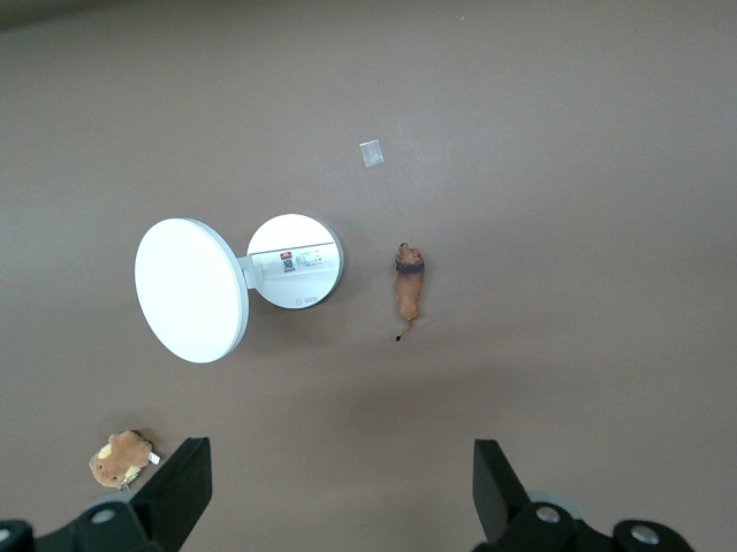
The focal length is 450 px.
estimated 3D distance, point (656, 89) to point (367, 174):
14.0 in
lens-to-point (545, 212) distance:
21.6 in
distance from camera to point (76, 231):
23.4 in
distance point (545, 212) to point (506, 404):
9.9 in
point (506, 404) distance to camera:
22.8 in
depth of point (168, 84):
22.2 in
